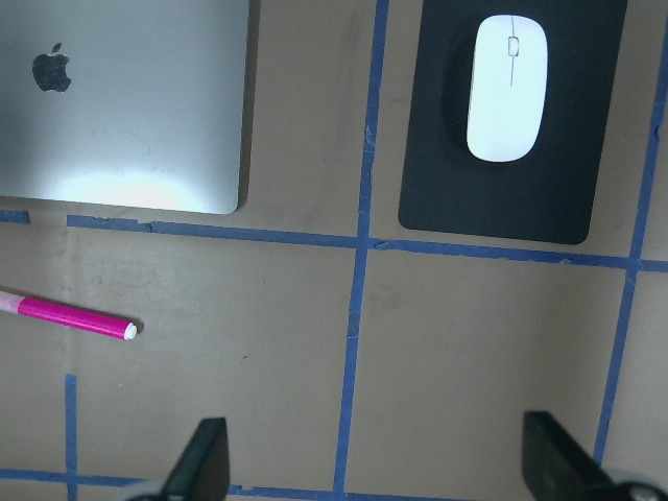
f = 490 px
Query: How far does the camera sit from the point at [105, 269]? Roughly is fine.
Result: 0.42m.
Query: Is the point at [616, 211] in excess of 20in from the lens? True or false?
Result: False.
